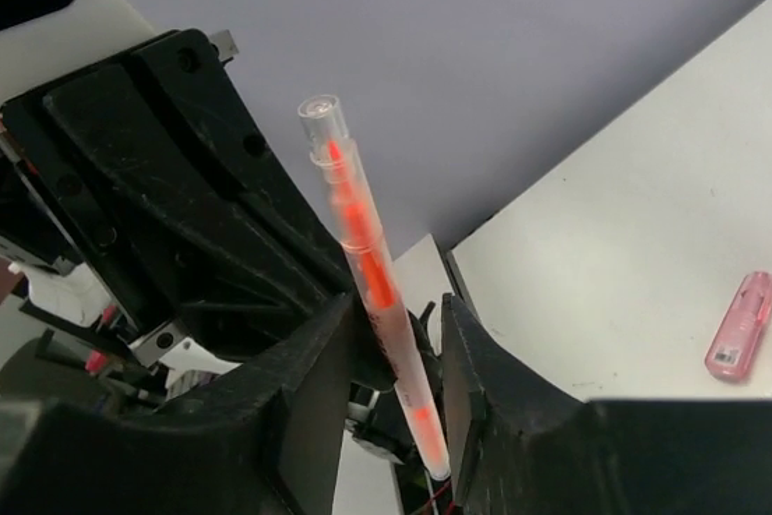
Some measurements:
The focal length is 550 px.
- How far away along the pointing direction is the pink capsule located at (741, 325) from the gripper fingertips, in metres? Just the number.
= 0.118
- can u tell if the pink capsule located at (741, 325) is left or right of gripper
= right
